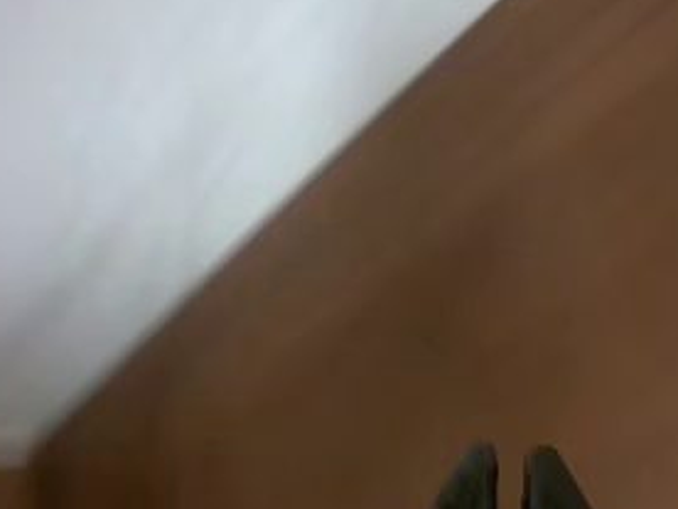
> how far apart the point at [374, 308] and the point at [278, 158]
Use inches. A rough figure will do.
Approximately 7 inches
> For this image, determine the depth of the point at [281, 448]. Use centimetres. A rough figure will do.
Approximately 79 centimetres
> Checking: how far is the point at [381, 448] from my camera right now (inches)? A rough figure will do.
Approximately 27 inches
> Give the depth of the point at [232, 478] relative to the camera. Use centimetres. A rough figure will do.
Approximately 85 centimetres
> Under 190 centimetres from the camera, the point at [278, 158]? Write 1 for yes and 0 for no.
1
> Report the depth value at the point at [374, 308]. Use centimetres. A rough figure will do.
Approximately 72 centimetres
